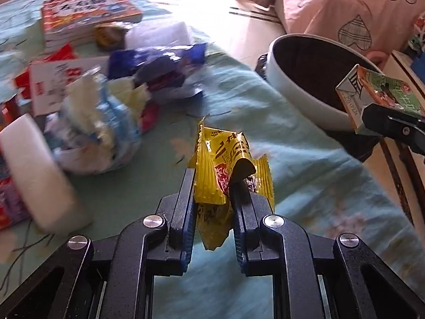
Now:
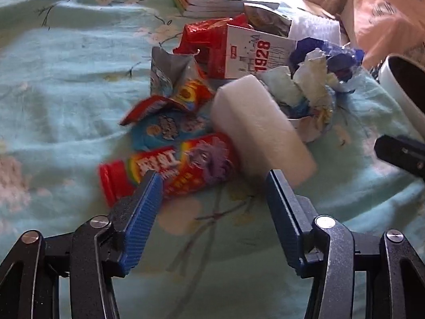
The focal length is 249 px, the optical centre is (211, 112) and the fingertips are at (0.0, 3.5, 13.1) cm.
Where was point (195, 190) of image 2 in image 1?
[8, 225]
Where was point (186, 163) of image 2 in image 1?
out of view
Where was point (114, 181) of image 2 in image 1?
out of view
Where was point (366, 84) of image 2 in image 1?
[235, 79]
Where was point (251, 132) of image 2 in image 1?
[13, 172]
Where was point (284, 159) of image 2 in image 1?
[37, 197]
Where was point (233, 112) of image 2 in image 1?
[4, 155]
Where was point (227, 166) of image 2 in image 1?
[21, 203]
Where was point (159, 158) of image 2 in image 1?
out of view
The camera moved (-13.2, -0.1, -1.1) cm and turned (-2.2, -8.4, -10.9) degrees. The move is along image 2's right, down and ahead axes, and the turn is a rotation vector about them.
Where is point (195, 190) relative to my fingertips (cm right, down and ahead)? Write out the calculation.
In image 1: (8, 225)
Lens distortion: too large to triangulate
Depth by eye ≈ 15.7 cm
Right of the camera ≈ -1.0 cm
Down from the camera ≈ 5.1 cm
Offset = (right, down, depth) - fingertips = (-1.0, 5.1, 15.7) - (0.0, 3.5, 13.1) = (-1.0, 1.6, 2.6) cm
Would the fingertips close on that exact spot? no
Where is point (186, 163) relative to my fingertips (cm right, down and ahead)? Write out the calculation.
In image 1: out of view, so can't triangulate
Depth by eye ≈ 15.2 cm
Right of the camera = (x - centre x) × depth / focal length = (186 - 211) × 15.2 / 249 = -1.5 cm
Down from the camera = (y - centre y) × depth / focal length = (163 - 112) × 15.2 / 249 = 3.1 cm
Offset = (right, down, depth) - fingertips = (-1.5, 3.1, 15.2) - (0.0, 3.5, 13.1) = (-1.5, -0.4, 2.1) cm
Would the fingertips close on that exact spot? no
